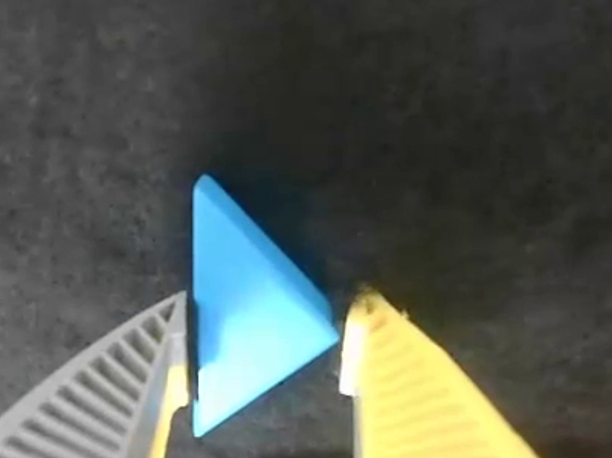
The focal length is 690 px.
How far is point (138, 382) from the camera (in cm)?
10.7
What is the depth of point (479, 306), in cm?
12.4
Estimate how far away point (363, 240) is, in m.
0.122
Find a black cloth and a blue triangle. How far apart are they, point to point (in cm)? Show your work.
Black cloth: pixel (455, 64), depth: about 10.7 cm
Blue triangle: pixel (264, 324), depth: about 12.2 cm
Gap across the image: about 5.2 cm
Depth gap = 12.2 - 10.7 = 1.5 cm
Distance = sqrt(gap across the image^2 + depth gap^2) = sqrt(5.2^2 + 1.5^2) = 5.4 cm
